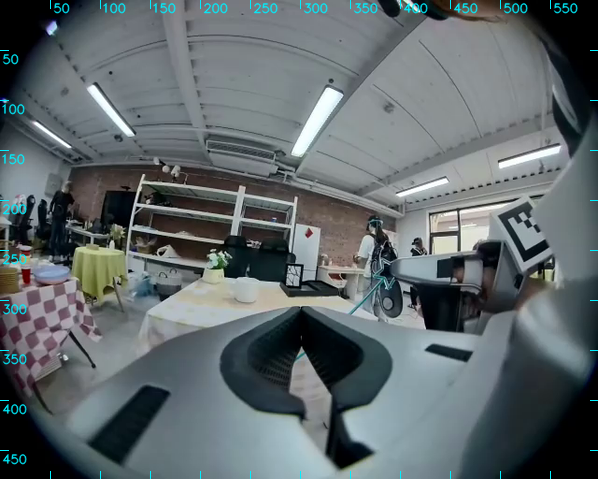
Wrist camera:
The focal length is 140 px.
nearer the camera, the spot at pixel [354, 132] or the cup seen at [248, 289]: cup seen at [248, 289]
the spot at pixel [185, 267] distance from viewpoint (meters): 2.1
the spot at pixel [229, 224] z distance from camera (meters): 2.6
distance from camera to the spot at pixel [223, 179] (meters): 2.7
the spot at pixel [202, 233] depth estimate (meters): 2.4
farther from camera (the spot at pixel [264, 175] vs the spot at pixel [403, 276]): spot at pixel [264, 175]
